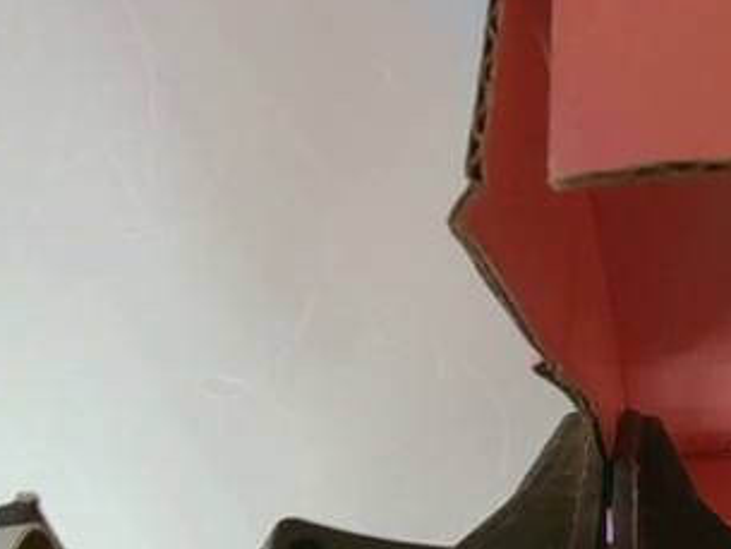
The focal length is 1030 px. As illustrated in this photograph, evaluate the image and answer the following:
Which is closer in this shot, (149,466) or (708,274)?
(708,274)

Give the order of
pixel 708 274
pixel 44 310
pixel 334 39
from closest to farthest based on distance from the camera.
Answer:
pixel 708 274, pixel 334 39, pixel 44 310

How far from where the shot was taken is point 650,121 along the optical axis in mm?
65

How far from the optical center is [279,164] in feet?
1.99

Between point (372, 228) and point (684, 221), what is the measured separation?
505 mm

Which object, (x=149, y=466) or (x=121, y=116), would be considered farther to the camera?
(x=149, y=466)

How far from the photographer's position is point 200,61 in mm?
591

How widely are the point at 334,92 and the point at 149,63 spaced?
96 millimetres

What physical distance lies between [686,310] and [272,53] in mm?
480

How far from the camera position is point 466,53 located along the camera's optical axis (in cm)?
58.9

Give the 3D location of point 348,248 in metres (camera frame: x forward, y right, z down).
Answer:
(0.622, -0.007, -0.015)

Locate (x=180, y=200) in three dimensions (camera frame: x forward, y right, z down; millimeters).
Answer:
(612, -97, -41)

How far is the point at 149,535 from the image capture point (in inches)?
26.28

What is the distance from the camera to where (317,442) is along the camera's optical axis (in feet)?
2.15

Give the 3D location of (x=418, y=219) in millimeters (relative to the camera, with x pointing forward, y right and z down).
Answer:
(618, 33, -32)

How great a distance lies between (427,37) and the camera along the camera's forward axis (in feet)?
1.93

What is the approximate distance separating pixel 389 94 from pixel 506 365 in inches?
7.15

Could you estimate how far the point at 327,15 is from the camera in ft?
1.92

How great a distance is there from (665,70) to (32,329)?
59.8cm

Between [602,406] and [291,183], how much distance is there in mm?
493

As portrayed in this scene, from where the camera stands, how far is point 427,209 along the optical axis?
0.62m

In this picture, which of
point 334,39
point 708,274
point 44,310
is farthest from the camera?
point 44,310
